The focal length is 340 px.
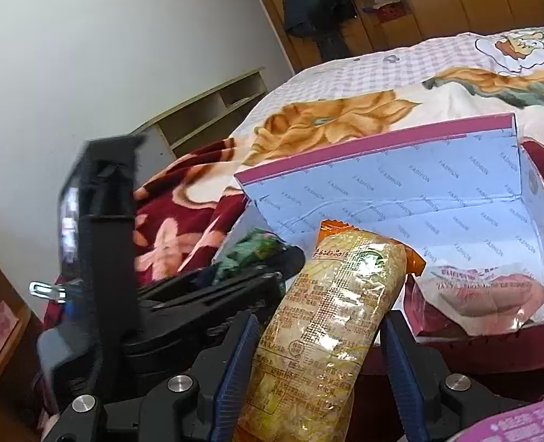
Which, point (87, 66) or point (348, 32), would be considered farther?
point (348, 32)

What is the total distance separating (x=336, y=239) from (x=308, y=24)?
3.396m

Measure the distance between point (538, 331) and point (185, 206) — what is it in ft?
1.831

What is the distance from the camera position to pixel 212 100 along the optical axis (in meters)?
1.839

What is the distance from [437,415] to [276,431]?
5.1 cm

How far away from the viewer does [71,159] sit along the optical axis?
1.433m

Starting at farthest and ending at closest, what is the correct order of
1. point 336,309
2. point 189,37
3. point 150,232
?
point 189,37, point 150,232, point 336,309

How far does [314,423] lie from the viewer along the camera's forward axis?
0.087 metres

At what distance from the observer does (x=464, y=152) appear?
23.3 centimetres

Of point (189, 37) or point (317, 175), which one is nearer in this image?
point (317, 175)

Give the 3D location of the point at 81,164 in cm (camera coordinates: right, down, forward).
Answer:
(-8.4, -2.5, 12.8)

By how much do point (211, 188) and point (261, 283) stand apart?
19.31 inches

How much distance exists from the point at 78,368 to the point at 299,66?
3709 millimetres

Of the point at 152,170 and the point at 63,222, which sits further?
the point at 152,170

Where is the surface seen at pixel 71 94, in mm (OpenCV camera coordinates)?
(-1074, -658, 1439)

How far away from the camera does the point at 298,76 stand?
1.364 m

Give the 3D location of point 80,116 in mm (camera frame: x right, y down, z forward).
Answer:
(-1013, -537, 1484)

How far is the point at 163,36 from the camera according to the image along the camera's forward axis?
1.982 meters

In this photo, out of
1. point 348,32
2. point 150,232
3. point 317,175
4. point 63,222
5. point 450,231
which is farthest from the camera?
point 348,32

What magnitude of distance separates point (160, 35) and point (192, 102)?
805 mm

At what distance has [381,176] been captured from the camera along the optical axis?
0.286m

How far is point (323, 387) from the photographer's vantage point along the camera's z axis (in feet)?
0.303

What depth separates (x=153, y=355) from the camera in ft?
0.397
